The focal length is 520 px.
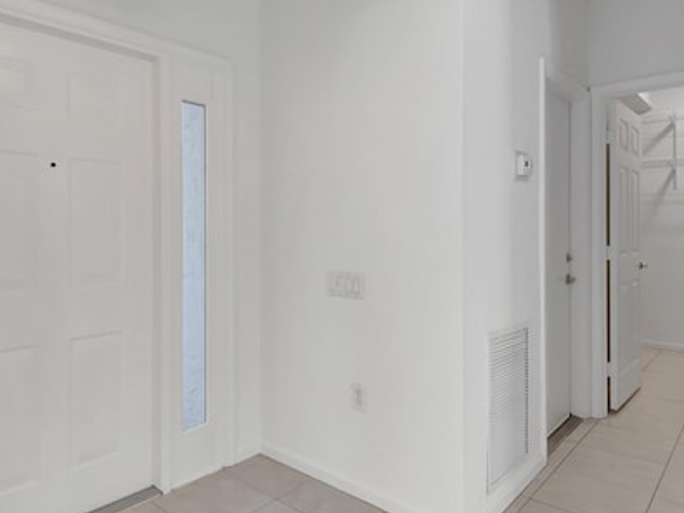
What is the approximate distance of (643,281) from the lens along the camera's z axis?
223 inches

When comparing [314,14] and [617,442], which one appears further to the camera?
[617,442]

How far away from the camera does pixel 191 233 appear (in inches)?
97.2

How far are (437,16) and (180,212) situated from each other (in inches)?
55.3

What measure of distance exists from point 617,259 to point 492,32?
6.72 ft

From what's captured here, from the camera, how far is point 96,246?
213cm

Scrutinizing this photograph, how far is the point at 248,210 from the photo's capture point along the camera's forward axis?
2729 millimetres

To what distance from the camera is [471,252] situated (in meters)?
2.13

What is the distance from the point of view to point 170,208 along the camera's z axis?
91.1 inches

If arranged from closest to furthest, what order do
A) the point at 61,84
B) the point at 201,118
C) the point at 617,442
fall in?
the point at 61,84 → the point at 201,118 → the point at 617,442

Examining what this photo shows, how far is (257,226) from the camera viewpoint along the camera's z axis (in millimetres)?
2786

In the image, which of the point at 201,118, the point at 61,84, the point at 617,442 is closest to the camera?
the point at 61,84

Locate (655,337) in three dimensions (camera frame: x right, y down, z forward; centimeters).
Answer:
(310, 78, 559)

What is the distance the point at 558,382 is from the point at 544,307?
0.75 metres

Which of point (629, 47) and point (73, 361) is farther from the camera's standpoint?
point (629, 47)

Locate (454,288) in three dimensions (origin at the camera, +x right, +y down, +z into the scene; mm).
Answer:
(436, 121, 2117)

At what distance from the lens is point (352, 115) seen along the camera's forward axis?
237 cm

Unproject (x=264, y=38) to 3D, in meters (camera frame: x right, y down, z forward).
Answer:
(-0.43, -1.20, 2.73)

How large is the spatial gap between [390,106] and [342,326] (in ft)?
3.40

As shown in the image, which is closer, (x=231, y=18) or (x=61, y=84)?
(x=61, y=84)

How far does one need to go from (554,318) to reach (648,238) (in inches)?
117

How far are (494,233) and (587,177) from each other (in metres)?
1.52

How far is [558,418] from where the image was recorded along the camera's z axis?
11.2ft
